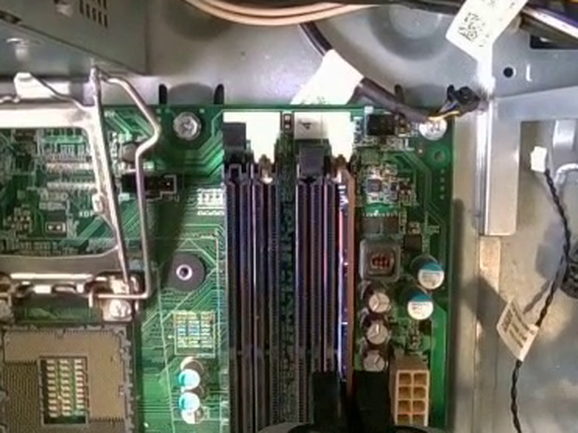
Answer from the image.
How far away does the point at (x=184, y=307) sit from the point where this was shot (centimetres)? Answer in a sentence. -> Along the camera's viewing axis, the point at (x=184, y=307) is 18.8 centimetres out.
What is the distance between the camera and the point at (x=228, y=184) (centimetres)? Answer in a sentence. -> Looking through the camera, the point at (x=228, y=184) is about 17.6 centimetres away.
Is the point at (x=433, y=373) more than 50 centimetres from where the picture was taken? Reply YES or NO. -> NO
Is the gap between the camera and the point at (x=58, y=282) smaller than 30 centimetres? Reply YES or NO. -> YES
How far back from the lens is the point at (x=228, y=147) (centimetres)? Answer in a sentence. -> The depth of the point at (x=228, y=147) is 16.5 centimetres.
